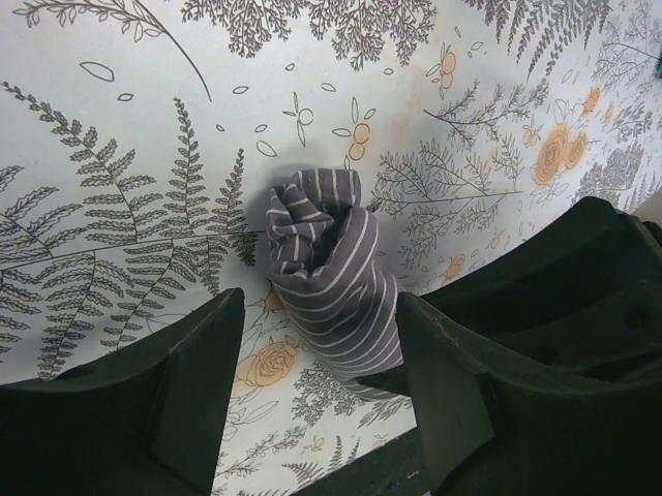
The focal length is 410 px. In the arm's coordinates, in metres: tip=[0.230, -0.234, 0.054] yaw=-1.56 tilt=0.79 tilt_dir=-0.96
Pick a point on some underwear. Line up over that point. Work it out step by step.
Underwear: pixel (331, 280)
Where the gripper would land: (319, 300)
Offset right in the image ~ 0.003 m
Offset up in the image ~ 0.009 m
Image right, in the arm's axes = (cos(yaw), sin(yaw)) = (cos(-1.56), sin(-1.56)) = (0.011, -1.000)
Image up, in the arm's axes = (-sin(yaw), cos(yaw)) = (1.000, 0.011)
Move = offset right * image right + offset up * image up = 0.003 * (0.011, -1.000) + 0.009 * (1.000, 0.011) = (0.009, -0.003) m
Target = tip + move = (0.230, -0.234) + (0.009, -0.003) = (0.239, -0.237) m
Distance to move = sqrt(0.009**2 + (-0.003)**2) = 0.009 m
Lined up to begin with (within 0.02 m)? 0.009 < 0.02, so yes
